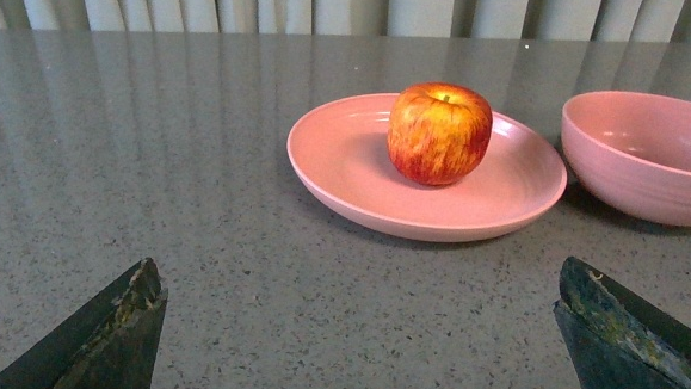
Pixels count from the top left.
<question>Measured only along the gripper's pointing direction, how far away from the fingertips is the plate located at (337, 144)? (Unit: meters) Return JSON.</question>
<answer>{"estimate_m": 0.261}</answer>
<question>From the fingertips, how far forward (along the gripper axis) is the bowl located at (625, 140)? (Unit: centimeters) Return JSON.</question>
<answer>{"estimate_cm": 25.3}</answer>
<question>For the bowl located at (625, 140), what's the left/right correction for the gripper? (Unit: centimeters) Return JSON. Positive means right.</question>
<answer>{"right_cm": 24.1}</answer>
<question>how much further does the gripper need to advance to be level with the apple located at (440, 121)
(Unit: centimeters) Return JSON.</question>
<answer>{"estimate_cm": 19.5}</answer>
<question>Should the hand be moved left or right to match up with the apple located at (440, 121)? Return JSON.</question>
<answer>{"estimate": "right"}</answer>
